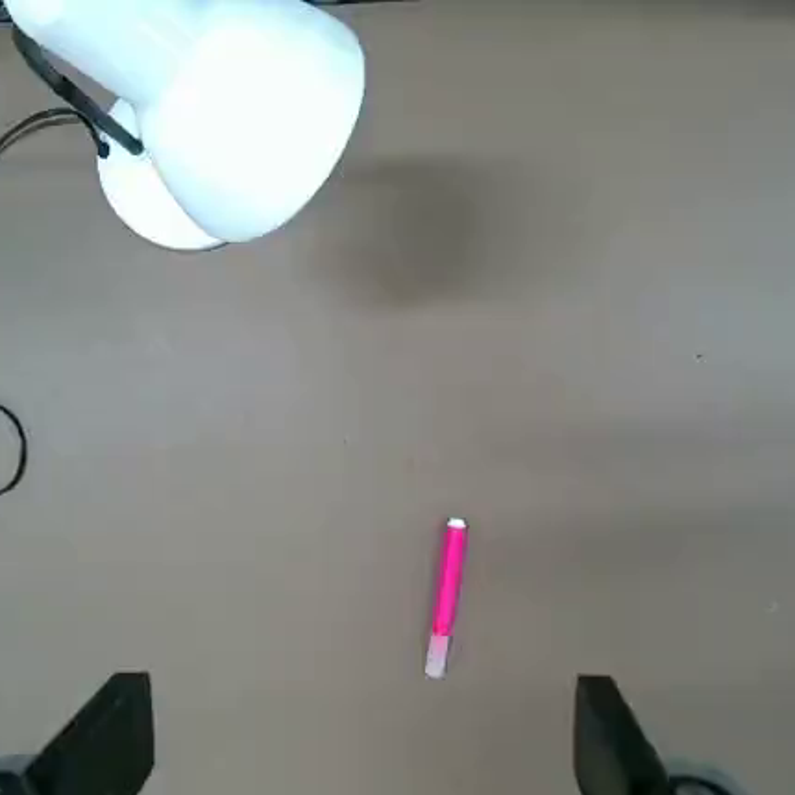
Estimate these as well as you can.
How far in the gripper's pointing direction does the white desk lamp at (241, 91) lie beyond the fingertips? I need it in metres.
approximately 0.155 metres
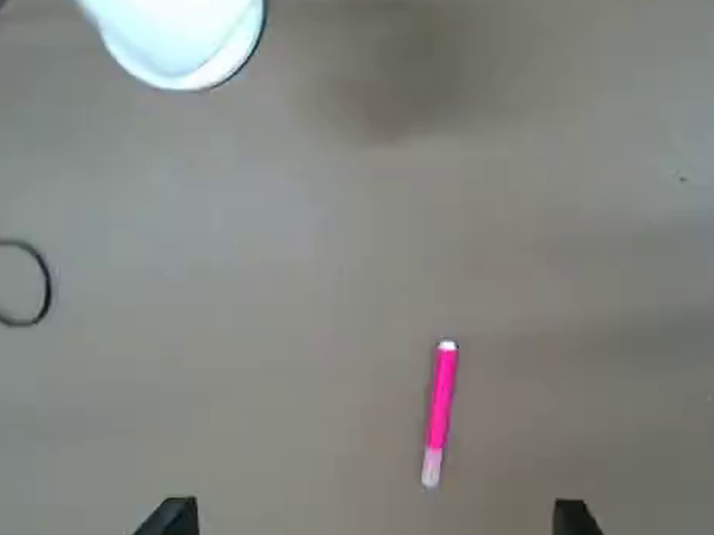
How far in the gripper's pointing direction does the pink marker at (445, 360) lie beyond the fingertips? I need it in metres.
approximately 0.368 metres
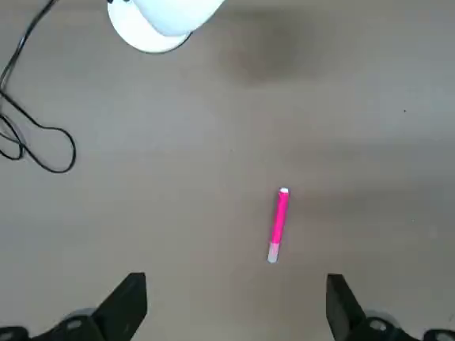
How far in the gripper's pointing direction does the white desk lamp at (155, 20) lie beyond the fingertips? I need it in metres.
approximately 0.110 metres
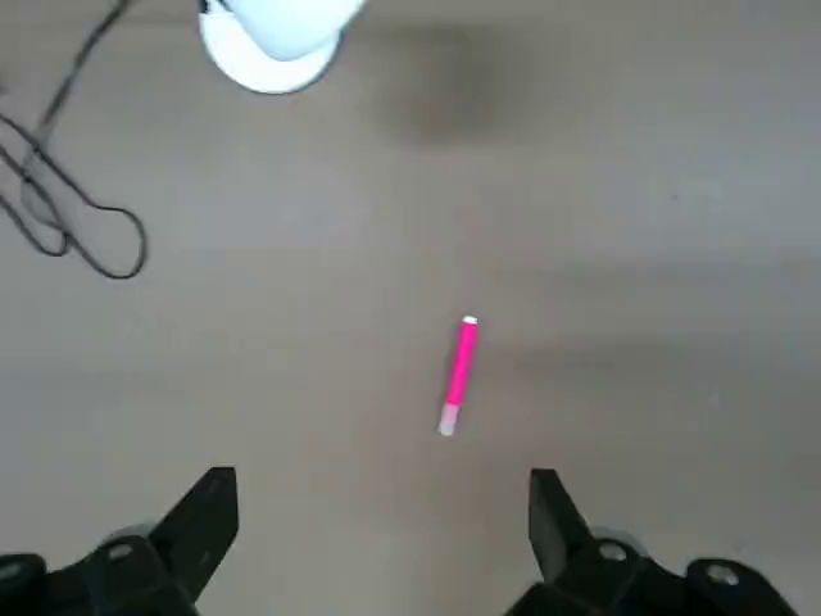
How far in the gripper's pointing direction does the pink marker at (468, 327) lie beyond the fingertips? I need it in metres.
approximately 0.371 metres
